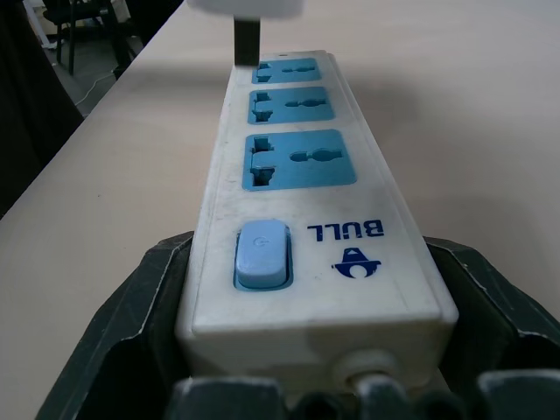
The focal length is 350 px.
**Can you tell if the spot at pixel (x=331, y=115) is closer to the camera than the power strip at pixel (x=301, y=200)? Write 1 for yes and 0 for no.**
0

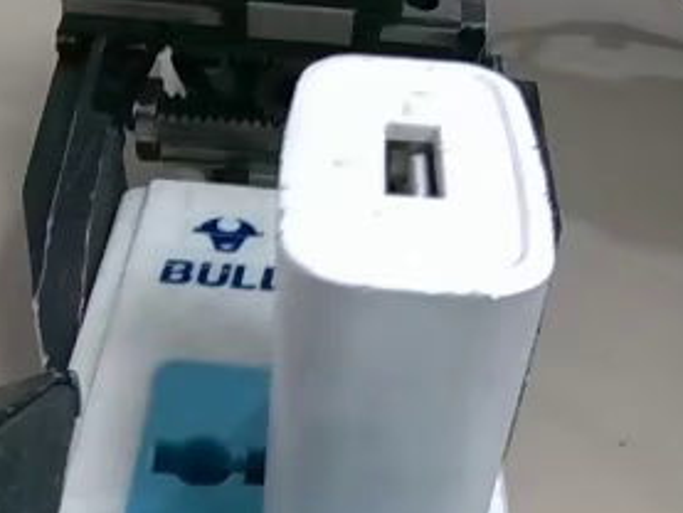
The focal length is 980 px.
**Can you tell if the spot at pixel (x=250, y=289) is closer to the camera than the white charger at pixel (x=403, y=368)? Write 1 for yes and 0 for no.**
0

